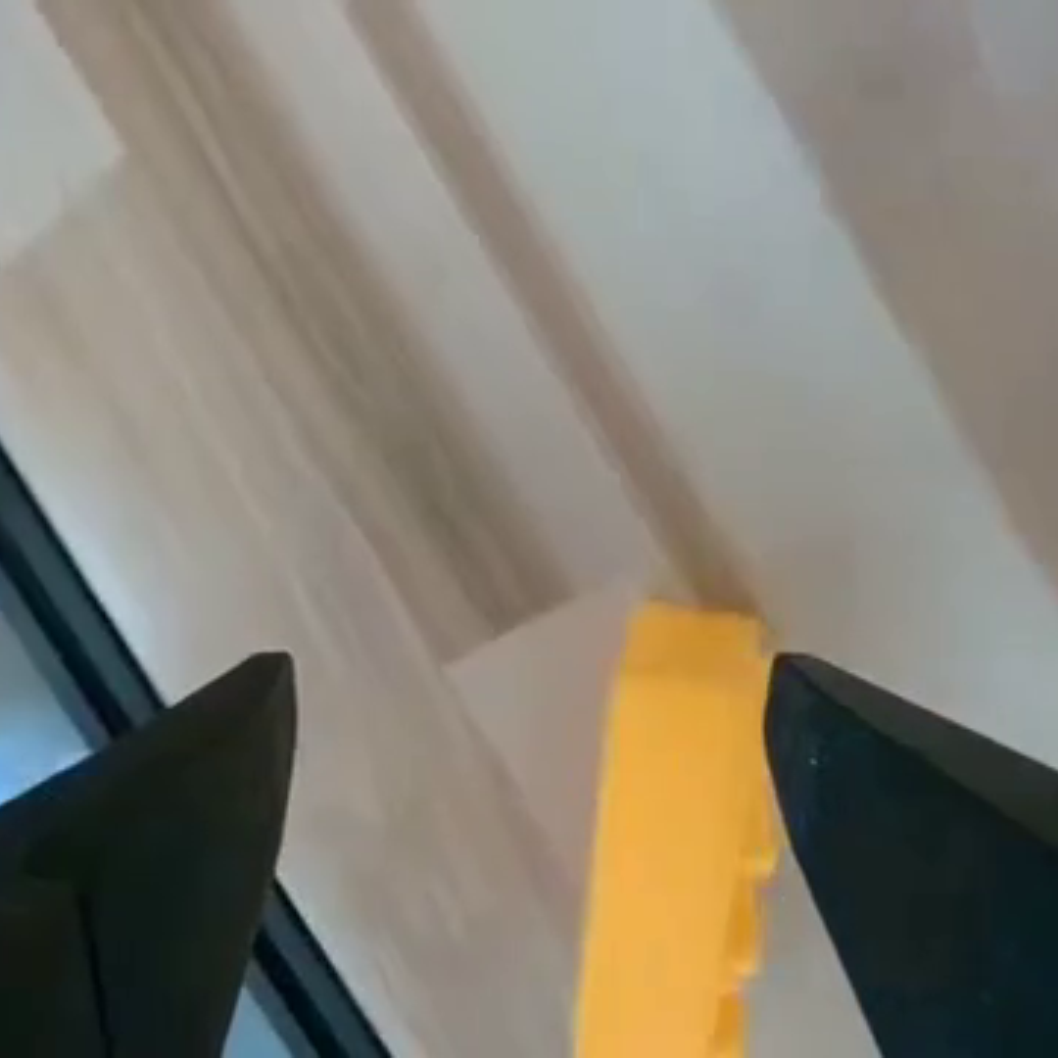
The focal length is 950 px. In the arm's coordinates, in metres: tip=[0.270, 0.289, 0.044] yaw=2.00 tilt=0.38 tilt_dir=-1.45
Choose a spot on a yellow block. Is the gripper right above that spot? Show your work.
Yellow block: at (674, 824)
Where the gripper would land: (614, 590)
Error right in the picture: about 0.015 m
Error up in the picture: about -0.020 m
Picture right, in the arm's axes = (cos(yaw), sin(yaw)) = (cos(2.00), sin(2.00)) = (-0.416, 0.909)
Picture up, in the arm's axes = (-sin(yaw), cos(yaw)) = (-0.909, -0.416)
Move = error right * picture right + error up * picture up = 0.015 * (-0.416, 0.909) + (-0.020) * (-0.909, -0.416) = (0.012, 0.022) m
New position = tip + move = (0.270, 0.289) + (0.012, 0.022) = (0.282, 0.311) m
Length of the move = sqrt(0.012^2 + 0.022^2) = 0.025 m
Lined up (within 0.02 m)? 0.025 >= 0.02, so no
